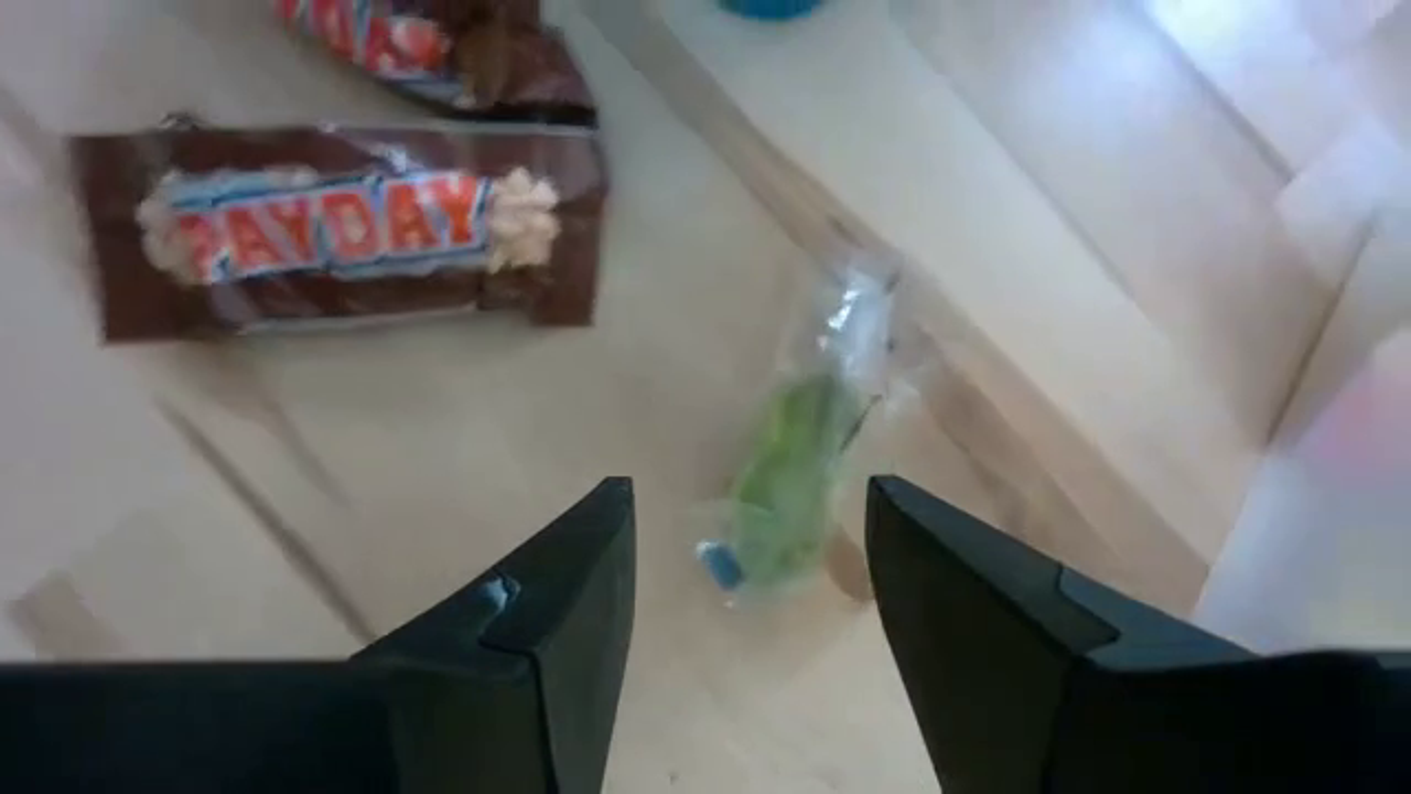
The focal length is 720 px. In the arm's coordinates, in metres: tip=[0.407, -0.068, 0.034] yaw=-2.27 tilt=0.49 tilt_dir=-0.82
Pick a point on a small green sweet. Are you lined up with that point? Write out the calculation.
Small green sweet: pixel (785, 468)
Going straight down, the gripper lands at: (743, 507)
Error right in the image ≈ 0.009 m
Error up in the image ≈ 0.008 m
Image right, in the arm's axes = (cos(yaw), sin(yaw)) = (cos(-2.27), sin(-2.27)) = (-0.644, -0.765)
Image up, in the arm's axes = (-sin(yaw), cos(yaw)) = (0.765, -0.644)
Move = error right × image right + error up × image up = 0.009 × (-0.644, -0.765) + 0.008 × (0.765, -0.644) = (0.000, -0.012) m
New position = tip + move = (0.407, -0.068) + (0.000, -0.012) = (0.407, -0.080) m
Distance to move = √(0.000² + (-0.012)²) = 0.012 m
Lined up (within 0.02 m)? 0.012 < 0.02, so yes
